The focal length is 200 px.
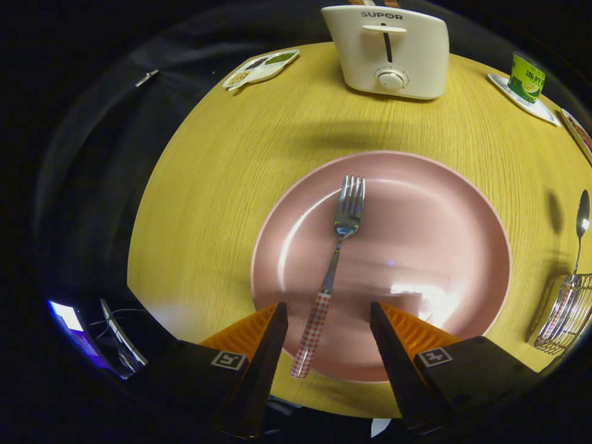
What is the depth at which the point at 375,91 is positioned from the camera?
181 mm

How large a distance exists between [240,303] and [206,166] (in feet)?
0.729

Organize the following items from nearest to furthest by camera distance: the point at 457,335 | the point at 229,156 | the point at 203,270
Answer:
1. the point at 457,335
2. the point at 203,270
3. the point at 229,156

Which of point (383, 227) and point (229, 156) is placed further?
point (229, 156)

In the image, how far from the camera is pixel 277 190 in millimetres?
210

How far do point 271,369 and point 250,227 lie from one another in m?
0.158

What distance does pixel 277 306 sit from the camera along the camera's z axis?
13.6 cm

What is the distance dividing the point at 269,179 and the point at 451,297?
0.220 m

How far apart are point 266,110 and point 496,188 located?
1.044 feet

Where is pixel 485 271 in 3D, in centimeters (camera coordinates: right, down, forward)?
(14.6, 4.4, 10.1)

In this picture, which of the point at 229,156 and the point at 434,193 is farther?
the point at 229,156

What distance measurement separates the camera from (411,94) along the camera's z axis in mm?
158

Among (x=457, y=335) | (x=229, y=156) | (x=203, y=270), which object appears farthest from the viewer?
(x=229, y=156)

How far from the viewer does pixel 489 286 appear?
0.306 ft

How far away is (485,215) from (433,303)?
0.092 metres

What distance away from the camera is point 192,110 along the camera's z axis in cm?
39.5

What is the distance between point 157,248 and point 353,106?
37.6cm

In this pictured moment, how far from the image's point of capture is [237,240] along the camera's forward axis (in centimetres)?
21.5

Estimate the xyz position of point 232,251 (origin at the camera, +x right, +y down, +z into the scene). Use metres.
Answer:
(-0.071, 0.037, 0.214)

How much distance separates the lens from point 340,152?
19.2 centimetres

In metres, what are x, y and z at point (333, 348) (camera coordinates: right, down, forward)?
(0.027, 0.122, 0.137)

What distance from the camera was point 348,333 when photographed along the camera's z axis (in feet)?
0.459

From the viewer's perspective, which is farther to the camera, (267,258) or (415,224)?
(267,258)
